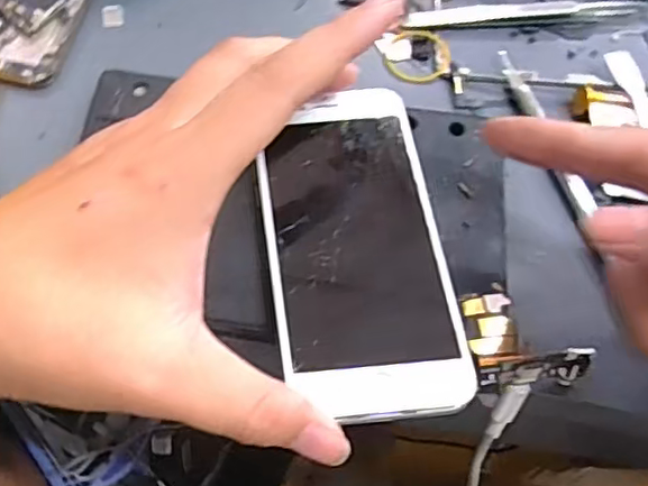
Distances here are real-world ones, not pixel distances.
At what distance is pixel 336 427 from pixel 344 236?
0.071 meters

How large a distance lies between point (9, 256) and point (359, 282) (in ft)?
0.404

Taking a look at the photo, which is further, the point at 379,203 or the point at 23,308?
the point at 379,203

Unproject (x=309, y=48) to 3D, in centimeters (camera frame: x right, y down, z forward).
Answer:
(-0.6, -6.3, 21.1)

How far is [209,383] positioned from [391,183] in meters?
0.115

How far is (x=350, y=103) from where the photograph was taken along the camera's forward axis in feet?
0.931

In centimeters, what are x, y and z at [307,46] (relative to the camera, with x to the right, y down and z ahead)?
(-0.6, -6.4, 21.1)

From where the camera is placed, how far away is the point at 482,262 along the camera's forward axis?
271 millimetres

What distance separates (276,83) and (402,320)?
0.317 ft

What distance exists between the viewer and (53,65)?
0.299 metres

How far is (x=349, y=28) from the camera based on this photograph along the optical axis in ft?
0.703

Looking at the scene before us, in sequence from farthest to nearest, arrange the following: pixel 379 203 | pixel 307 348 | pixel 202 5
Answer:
pixel 202 5, pixel 379 203, pixel 307 348

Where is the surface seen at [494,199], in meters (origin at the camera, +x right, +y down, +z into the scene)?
(0.068, -0.019, 0.283)

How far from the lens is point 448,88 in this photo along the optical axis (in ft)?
1.050

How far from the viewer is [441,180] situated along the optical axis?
0.918 ft

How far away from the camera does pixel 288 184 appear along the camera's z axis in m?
0.263

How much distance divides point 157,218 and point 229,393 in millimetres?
58

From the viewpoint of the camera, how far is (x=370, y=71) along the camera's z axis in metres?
0.318

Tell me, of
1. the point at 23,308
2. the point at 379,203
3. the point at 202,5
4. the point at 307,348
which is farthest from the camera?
the point at 202,5

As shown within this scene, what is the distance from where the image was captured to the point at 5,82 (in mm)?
289

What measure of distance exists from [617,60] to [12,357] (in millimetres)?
294
